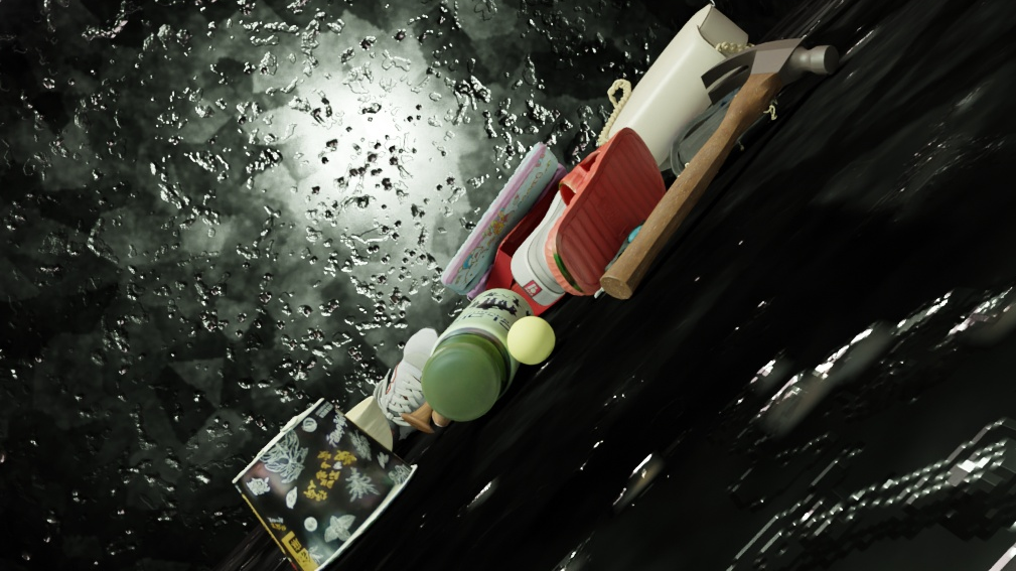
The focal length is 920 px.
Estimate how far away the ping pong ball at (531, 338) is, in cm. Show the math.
Opposite edges: (531, 315), (531, 365)
True size across the view ~ 4.2 cm
Size in the image = 365 - 315 = 50 px
Distance = focal length * true size / size in the image = 920 * 4.2 / 50 = 77.3 cm
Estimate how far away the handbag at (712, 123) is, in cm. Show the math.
Opposite edges: (669, 164), (773, 102)
True size across the view ~ 11.8 cm
Size in the image = sqrt((773 - 669)**2 + (164 - 102)**2) = 121 px
Distance = focal length * true size / size in the image = 920 * 11.8 / 121 = 89.7 cm
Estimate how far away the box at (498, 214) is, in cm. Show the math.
Opposite edges: (553, 153), (454, 291)
True size across the view ~ 21.9 cm
Size in the image = sqrt((553 - 454)**2 + (291 - 153)**2) = 170 px
Distance = focal length * true size / size in the image = 920 * 21.9 / 170 = 118.5 cm
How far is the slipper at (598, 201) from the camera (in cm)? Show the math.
Opposite edges: (645, 143), (553, 276)
True size across the view ~ 16.4 cm
Size in the image = sqrt((645 - 553)**2 + (276 - 143)**2) = 162 px
Distance = focal length * true size / size in the image = 920 * 16.4 / 162 = 93.1 cm
